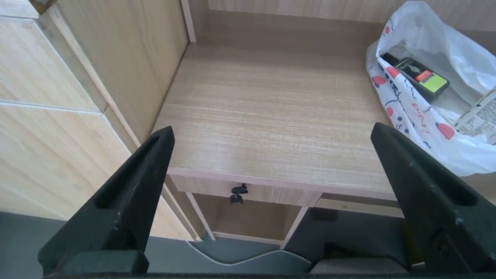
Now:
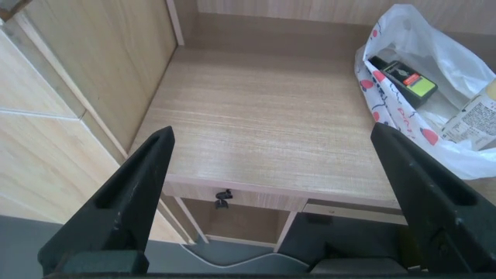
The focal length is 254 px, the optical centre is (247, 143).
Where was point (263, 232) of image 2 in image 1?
[270, 229]
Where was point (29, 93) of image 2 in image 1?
[54, 87]
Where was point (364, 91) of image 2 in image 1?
[377, 87]
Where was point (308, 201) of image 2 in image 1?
[322, 196]
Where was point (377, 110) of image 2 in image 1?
[390, 105]
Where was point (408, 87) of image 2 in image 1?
[421, 83]
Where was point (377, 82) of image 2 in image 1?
[390, 78]
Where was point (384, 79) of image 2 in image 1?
[397, 75]
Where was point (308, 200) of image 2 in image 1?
[322, 194]
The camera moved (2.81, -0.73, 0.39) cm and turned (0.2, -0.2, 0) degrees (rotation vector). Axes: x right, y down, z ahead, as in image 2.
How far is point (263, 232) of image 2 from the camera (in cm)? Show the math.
In image 1: (270, 229)
Lens distortion: small
With the camera's turn undone = (270, 229) rotated by (-0.2, 0.2, 0) degrees = (271, 230)
Parallax in x = 271 − 263 = 8 px, too small to triangulate
Depth ≈ 90.7 cm
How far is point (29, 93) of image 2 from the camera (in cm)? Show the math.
In image 1: (54, 87)
Lens distortion: small
With the camera's turn undone = (54, 87) rotated by (-0.2, 0.2, 0) degrees = (56, 88)
Parallax in x = 56 − 29 = 27 px
Pixels from centre = 56 − 247 = -191 px
Depth = (focal length × move right − pixels from centre × move ahead) ÷ parallax = (254 × 2.81 − (-191) × 0.39) ÷ 27 = (713.74 − (-74.49)) ÷ 27 = 788.23 ÷ 27 = 29.2 cm
